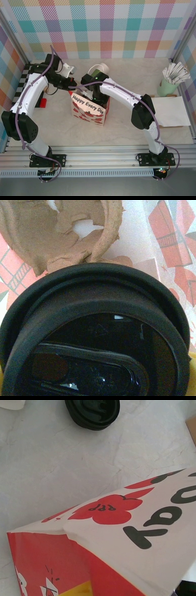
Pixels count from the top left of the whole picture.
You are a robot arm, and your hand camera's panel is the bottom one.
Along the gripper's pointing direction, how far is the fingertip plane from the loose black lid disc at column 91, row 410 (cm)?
Roughly 29.8cm
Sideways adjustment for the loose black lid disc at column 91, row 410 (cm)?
Left 1.7cm
